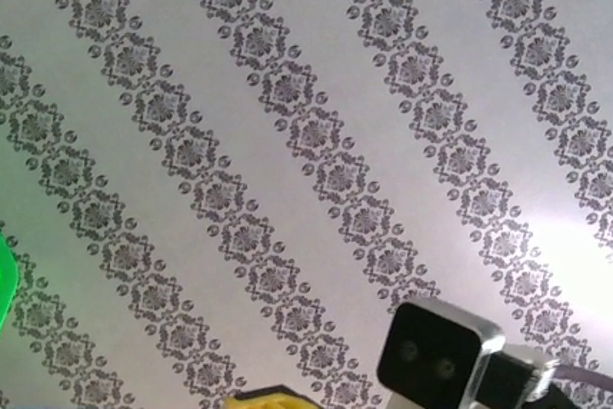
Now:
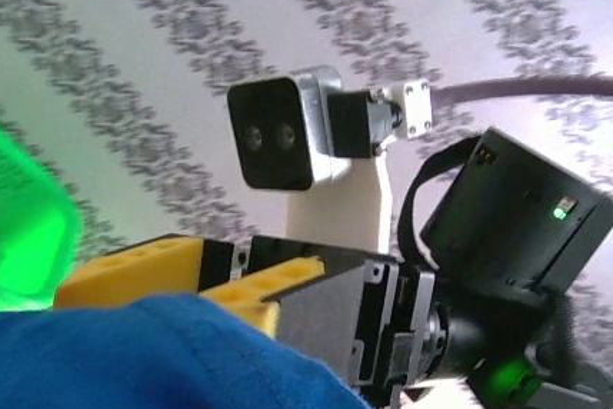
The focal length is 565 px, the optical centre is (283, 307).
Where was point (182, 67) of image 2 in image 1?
[140, 144]
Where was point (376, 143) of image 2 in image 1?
moved
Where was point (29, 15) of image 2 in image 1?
out of view
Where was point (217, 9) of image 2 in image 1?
[181, 97]
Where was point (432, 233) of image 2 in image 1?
moved
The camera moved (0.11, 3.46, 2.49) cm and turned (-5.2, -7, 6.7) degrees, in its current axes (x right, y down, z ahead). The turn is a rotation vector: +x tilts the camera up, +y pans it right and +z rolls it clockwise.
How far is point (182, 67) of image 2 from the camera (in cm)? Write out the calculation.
In image 1: (140, 144)
Lens distortion: small
With the camera's turn undone = (140, 144) rotated by (5.2, 7, -6.7) degrees = (187, 106)
Disparity in y = 106 - 67 = 39 px
Pixels from centre = 106 - 307 = -201 px
Depth = (focal length × move down - pixels from centre × move ahead) / disparity = (565 × 3.46 - (-201) × 2.49) / 39 = (1954.9 - (-500.49)) / 39 = 2455.39 / 39 = 63.0 cm
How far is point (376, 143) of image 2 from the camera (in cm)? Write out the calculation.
In image 1: it moved, so can't triangulate
Depth by eye ≈ 19.9 cm
